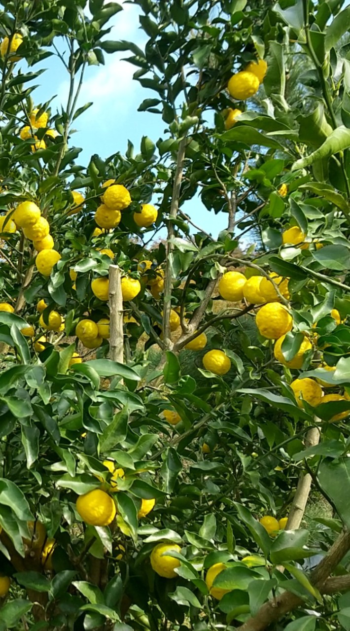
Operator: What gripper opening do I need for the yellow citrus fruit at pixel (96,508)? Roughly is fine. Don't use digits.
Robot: seven centimetres
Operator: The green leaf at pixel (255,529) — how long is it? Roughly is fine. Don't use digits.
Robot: ten centimetres
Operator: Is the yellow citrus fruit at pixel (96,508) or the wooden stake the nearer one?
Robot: the yellow citrus fruit
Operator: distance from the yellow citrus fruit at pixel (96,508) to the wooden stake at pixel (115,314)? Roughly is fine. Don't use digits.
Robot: fifty centimetres
